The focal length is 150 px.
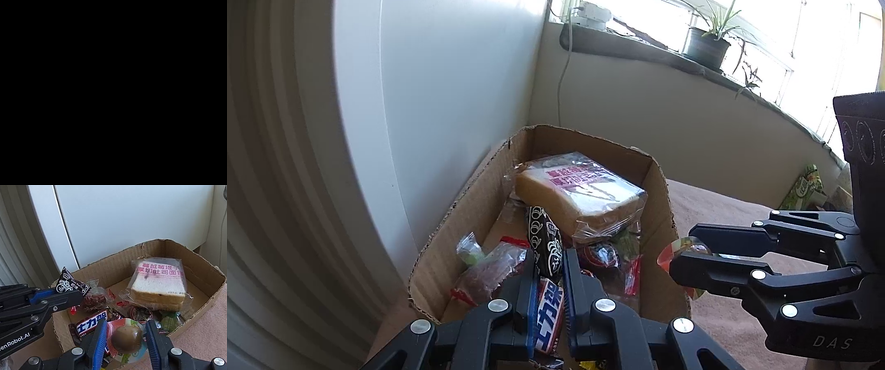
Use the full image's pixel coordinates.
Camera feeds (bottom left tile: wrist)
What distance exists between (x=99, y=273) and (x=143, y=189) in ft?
0.699

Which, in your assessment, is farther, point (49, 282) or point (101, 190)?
point (49, 282)

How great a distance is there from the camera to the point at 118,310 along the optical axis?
22.1cm

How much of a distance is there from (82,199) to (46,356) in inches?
10.84

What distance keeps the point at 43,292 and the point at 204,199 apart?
60.6 centimetres

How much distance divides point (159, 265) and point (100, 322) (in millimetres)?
164

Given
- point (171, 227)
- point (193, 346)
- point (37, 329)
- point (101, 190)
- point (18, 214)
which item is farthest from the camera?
point (171, 227)

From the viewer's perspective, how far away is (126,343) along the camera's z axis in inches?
4.26

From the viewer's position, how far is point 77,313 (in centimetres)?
25.2

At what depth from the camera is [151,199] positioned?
31.3 centimetres

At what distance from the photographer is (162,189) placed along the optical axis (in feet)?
1.020

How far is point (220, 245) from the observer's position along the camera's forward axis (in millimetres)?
528

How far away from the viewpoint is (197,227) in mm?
504

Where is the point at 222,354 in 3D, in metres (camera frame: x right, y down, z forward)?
(0.165, 0.115, 0.152)

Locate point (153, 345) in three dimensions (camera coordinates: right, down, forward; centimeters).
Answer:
(2.5, 4.3, 8.3)

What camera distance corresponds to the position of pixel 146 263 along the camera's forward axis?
246mm

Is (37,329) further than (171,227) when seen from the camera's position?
No
